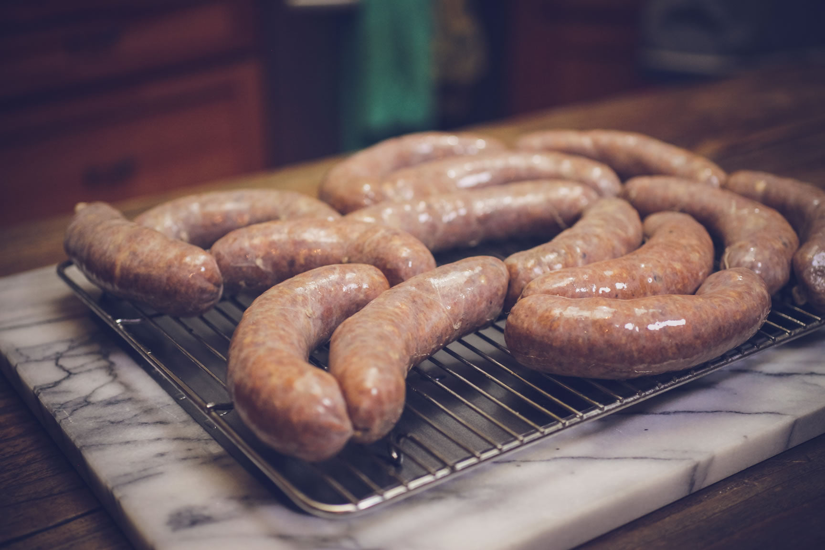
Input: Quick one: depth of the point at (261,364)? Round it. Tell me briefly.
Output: 20 inches.
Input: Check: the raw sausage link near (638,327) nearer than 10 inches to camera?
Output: no
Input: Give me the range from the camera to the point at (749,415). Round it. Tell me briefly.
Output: Depth: 22 inches.
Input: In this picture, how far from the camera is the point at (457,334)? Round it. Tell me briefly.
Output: 23 inches.
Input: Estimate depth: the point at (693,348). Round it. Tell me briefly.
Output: Looks like 22 inches.
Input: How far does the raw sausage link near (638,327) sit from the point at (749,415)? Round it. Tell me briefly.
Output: approx 3 inches
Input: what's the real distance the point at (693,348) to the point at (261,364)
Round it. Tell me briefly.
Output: ~8 inches
